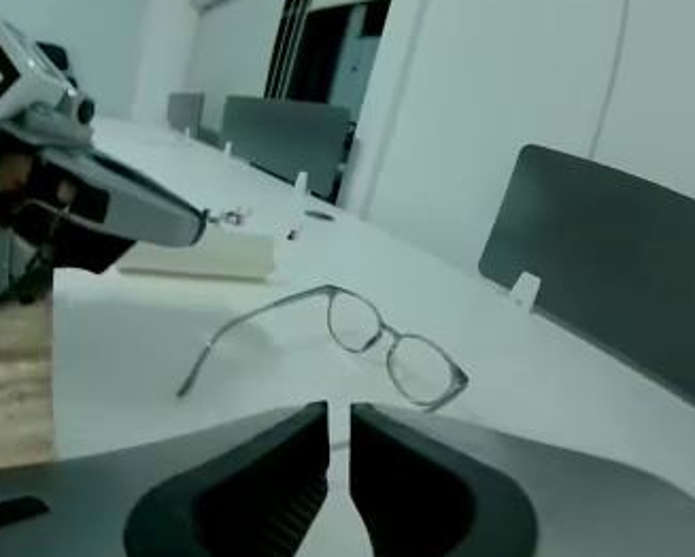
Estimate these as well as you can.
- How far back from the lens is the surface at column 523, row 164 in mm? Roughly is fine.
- about 485 millimeters
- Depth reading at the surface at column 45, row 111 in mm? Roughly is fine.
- about 130 millimeters
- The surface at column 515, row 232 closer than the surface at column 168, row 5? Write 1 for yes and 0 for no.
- 1
